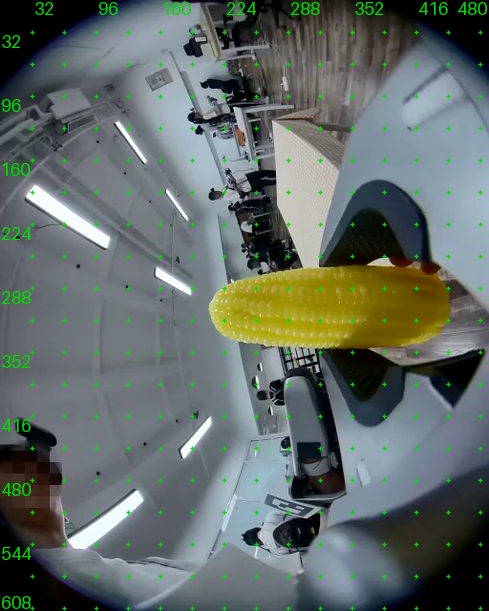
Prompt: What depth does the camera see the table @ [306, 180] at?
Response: 1.8 feet

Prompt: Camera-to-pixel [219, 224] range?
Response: 17.5 feet

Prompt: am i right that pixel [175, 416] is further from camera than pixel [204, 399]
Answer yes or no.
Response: no

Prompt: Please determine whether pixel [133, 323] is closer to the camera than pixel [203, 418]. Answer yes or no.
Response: yes

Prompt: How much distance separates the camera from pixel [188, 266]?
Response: 15.1 feet

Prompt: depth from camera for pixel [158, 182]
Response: 10.3 feet

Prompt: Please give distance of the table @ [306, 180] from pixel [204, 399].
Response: 15.4 feet

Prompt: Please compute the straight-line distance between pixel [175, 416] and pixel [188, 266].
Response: 14.2 feet

